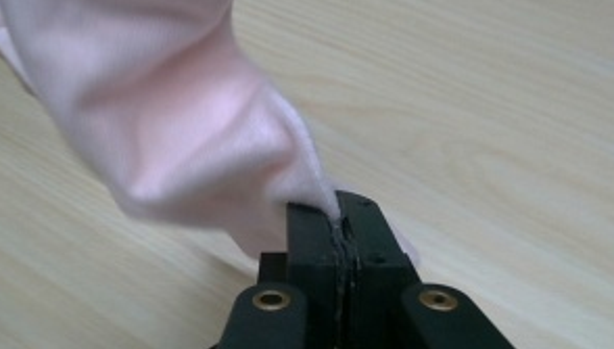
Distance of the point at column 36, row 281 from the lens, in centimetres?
Around 16.6cm.
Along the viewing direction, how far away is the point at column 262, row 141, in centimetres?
9.7cm.
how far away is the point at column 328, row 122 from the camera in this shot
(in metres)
Looks like 0.227m.
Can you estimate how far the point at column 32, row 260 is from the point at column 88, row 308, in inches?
Looks like 1.3in.
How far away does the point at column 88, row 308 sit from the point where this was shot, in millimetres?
Depth: 161mm.
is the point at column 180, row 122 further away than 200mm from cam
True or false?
False.
